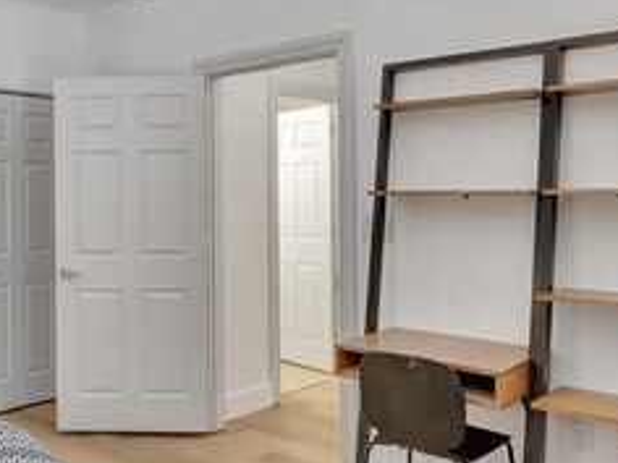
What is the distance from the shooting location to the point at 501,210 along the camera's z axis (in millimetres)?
3032

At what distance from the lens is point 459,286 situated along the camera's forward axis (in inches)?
124

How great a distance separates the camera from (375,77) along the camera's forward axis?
10.9ft

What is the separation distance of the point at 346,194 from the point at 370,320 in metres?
0.59

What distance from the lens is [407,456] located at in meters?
3.33

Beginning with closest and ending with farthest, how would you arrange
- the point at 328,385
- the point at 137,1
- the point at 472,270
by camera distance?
the point at 472,270, the point at 137,1, the point at 328,385

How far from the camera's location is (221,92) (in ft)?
13.8

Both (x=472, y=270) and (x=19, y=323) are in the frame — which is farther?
(x=19, y=323)

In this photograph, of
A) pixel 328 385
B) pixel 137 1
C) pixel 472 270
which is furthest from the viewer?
pixel 328 385

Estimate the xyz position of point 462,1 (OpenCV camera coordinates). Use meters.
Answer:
(0.60, -0.94, 3.09)

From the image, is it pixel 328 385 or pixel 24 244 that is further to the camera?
pixel 328 385

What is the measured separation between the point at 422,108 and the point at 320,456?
1.84m

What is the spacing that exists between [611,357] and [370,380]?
2.76 ft

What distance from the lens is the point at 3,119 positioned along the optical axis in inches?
164

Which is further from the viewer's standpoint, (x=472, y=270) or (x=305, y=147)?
(x=305, y=147)

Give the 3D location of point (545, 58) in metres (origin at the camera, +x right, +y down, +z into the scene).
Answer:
(0.84, -0.64, 2.83)

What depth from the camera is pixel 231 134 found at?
4.37 meters

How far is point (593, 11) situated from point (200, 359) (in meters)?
2.51

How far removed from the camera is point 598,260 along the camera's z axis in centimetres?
284

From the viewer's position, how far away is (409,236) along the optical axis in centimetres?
326

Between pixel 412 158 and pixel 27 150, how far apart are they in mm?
2431

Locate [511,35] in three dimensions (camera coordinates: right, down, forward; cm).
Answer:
(76, -77, 298)

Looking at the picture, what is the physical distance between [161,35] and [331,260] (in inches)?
90.5
